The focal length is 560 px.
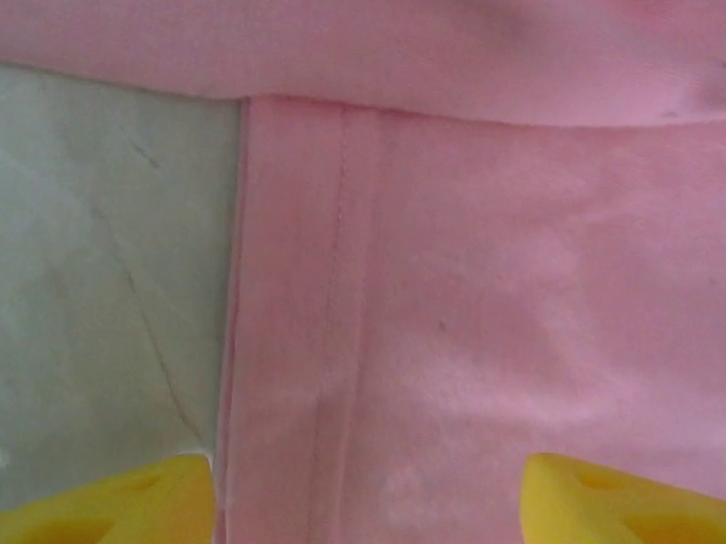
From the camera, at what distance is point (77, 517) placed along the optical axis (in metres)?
0.071

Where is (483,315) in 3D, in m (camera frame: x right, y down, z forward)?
(0.025, 0.009, 0.118)

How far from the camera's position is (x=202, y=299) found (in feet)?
0.324

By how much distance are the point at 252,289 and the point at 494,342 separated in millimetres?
53

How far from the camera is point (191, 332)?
99mm

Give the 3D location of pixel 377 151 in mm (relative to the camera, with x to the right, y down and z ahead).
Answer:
(3, -22, 103)

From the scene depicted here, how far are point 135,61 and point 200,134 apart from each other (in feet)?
0.047

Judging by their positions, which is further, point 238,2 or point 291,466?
point 291,466

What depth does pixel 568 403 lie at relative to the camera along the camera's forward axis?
0.427 ft

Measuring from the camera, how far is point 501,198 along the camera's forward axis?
113 millimetres

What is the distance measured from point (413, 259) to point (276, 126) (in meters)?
0.036

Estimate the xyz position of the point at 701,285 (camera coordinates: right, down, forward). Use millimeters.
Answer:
(82, 3, 135)

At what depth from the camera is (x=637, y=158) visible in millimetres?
121

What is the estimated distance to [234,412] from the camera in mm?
105

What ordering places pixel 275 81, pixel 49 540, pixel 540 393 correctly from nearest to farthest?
pixel 49 540, pixel 275 81, pixel 540 393

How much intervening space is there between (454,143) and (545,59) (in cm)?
2.2

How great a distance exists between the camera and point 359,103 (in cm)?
9.9

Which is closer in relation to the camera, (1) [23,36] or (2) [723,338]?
(1) [23,36]

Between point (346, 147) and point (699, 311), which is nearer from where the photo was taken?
point (346, 147)

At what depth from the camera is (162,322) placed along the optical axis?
97 millimetres

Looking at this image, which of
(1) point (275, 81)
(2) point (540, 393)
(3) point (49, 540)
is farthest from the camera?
(2) point (540, 393)

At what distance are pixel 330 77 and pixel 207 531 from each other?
0.258 feet

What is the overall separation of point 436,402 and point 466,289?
25 millimetres
